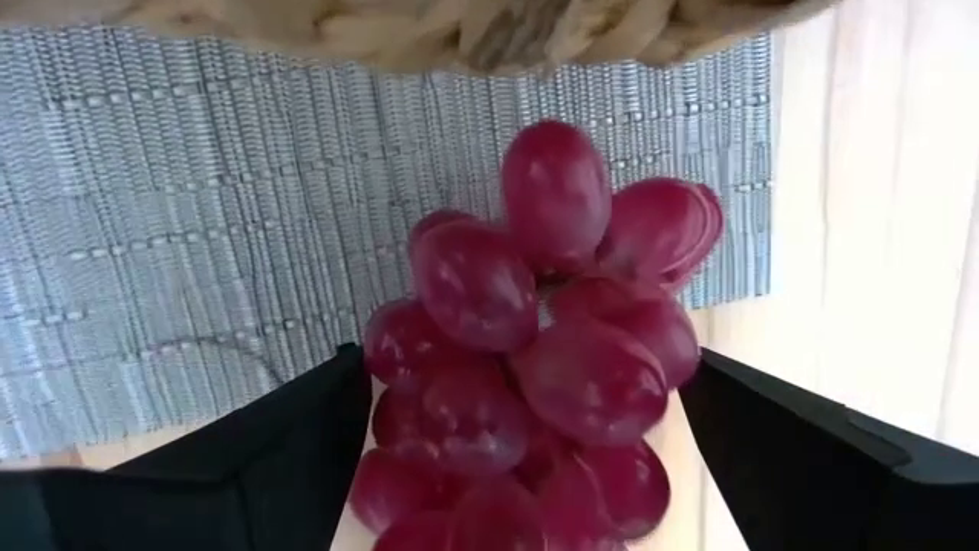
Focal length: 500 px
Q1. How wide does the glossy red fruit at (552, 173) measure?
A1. 0.8 in.

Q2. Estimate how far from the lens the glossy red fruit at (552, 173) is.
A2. 3.4 in.

